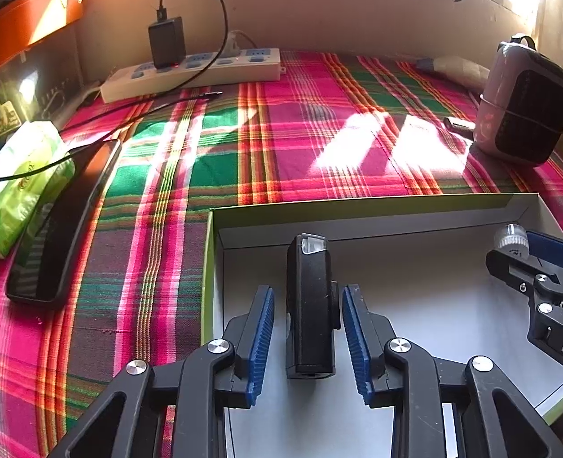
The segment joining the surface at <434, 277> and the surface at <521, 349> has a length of 0.082 m.
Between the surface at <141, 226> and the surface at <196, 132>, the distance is 0.109 m.
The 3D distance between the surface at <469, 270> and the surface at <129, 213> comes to 0.236 m.
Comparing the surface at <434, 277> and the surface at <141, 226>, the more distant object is the surface at <141, 226>.
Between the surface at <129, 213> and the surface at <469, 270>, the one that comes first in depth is the surface at <469, 270>.
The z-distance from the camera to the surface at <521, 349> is 0.111 m.
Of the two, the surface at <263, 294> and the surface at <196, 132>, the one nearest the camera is the surface at <263, 294>.
